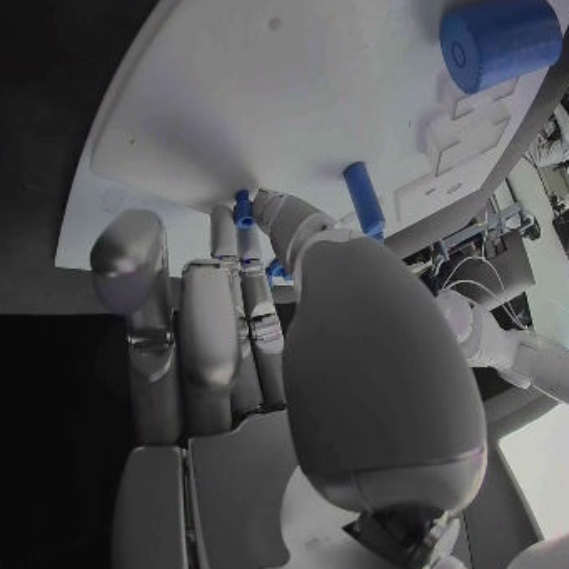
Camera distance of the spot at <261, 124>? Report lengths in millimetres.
82 mm
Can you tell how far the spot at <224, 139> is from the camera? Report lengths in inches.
3.2 in
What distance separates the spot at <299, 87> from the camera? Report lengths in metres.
0.071 m
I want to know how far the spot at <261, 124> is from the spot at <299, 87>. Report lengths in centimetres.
1.9 cm
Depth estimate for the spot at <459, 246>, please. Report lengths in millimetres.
1276 mm
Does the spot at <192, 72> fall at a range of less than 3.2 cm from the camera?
no
